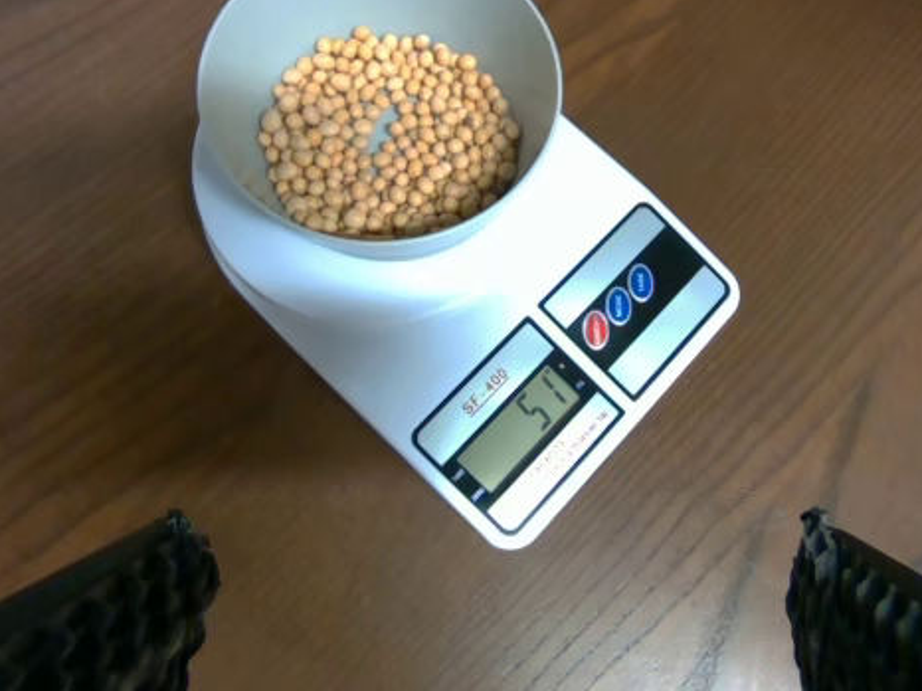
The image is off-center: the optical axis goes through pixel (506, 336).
<question>Give the 3D coordinates of the display relative to the camera origin, in millimetres, with the axis convention x right, y down, z forward.</question>
<answer>(9, 32, 253)</answer>
